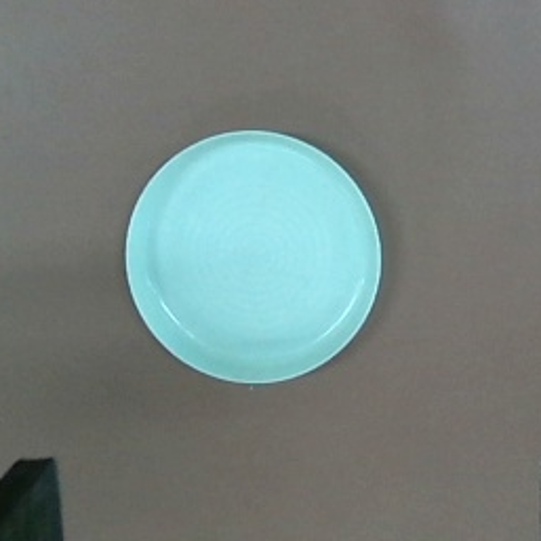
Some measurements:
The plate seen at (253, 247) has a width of 0.19 m.
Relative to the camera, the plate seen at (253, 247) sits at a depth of 0.60 m.
